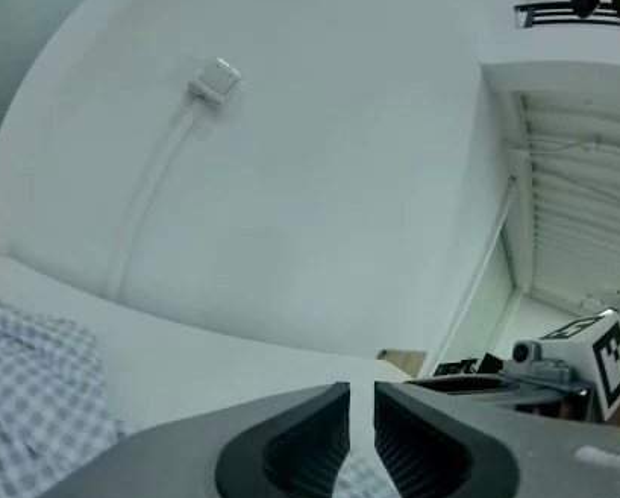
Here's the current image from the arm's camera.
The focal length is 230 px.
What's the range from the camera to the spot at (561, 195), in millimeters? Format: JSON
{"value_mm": 1360}
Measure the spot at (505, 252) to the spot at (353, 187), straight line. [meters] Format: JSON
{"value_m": 3.173}
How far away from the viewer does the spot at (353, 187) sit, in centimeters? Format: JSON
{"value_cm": 72.4}
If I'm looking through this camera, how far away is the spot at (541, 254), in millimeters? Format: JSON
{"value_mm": 2273}
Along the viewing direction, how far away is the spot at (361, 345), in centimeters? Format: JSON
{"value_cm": 93.2}
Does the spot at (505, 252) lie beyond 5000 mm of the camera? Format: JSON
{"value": false}
